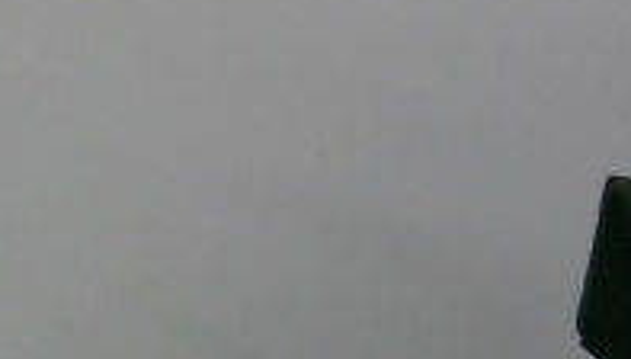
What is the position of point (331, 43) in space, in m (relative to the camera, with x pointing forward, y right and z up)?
(0.330, 0.006, 0.064)

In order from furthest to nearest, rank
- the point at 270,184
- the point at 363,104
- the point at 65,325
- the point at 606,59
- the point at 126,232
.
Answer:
the point at 606,59, the point at 363,104, the point at 270,184, the point at 126,232, the point at 65,325

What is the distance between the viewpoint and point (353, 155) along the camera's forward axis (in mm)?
279

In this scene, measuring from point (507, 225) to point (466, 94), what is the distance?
0.071 meters

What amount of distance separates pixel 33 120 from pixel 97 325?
11.0cm

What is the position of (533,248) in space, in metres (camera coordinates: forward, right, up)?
(0.253, 0.072, -0.023)

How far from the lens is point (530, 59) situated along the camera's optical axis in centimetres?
32.6

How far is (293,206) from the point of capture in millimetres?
259

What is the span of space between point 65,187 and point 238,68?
0.321 feet

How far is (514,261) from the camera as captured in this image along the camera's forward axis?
248 mm

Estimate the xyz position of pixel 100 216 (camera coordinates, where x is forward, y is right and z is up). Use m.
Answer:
(0.250, -0.080, -0.014)

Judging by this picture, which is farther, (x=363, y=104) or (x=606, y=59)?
(x=606, y=59)

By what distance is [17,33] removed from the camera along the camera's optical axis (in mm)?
326

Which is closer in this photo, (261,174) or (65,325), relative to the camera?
(65,325)

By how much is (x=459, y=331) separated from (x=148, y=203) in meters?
0.116

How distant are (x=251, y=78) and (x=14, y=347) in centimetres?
15.4

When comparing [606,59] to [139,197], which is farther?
[606,59]

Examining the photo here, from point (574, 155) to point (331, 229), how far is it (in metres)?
0.101

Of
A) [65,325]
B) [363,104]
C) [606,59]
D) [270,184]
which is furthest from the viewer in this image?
[606,59]

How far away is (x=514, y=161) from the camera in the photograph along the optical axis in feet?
0.922

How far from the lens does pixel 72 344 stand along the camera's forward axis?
214 mm

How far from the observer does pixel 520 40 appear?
335 mm

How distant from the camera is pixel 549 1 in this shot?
14.10 inches
